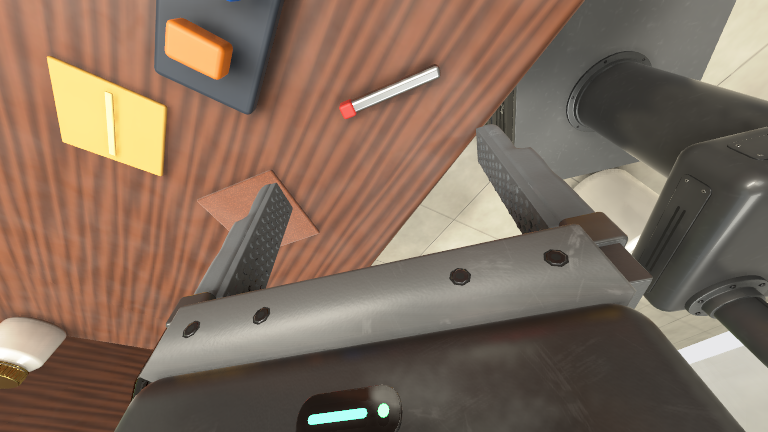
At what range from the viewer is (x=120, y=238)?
1.235 feet

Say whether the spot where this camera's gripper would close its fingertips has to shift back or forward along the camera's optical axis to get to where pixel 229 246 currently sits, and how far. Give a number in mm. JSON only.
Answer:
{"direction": "back", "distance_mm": 34}

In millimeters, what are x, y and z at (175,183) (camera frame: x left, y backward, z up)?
(247, -324, 38)

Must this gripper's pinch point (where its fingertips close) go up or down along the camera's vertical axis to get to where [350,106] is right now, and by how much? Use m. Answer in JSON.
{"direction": "up", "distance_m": 0.080}

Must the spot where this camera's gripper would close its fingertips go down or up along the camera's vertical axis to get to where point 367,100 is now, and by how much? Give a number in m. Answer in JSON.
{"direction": "up", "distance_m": 0.085}

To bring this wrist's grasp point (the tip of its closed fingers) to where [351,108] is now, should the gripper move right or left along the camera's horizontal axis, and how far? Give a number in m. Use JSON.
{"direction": "left", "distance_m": 0.027}

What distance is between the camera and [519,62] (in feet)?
0.834

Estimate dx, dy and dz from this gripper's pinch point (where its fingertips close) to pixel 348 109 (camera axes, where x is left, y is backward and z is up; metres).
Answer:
(0.030, -0.110, 0.077)

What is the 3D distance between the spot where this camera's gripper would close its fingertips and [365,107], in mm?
138

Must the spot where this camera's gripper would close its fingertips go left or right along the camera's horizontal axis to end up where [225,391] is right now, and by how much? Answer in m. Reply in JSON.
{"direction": "left", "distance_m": 0.028}

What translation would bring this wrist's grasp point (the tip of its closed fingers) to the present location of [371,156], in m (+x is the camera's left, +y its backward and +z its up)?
(0.010, -0.158, 0.043)

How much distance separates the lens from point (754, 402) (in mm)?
2371

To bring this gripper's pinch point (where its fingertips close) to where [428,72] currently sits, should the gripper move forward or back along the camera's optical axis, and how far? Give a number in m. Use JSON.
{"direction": "forward", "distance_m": 0.094}

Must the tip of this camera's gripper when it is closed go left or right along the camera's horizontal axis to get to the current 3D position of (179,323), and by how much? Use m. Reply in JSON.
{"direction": "left", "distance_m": 0.052}

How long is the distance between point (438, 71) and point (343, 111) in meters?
0.094

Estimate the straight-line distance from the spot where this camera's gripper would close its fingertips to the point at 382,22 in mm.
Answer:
159

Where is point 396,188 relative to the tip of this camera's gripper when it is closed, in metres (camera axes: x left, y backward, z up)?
(-0.020, -0.188, 0.010)

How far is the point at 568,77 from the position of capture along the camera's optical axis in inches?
26.71
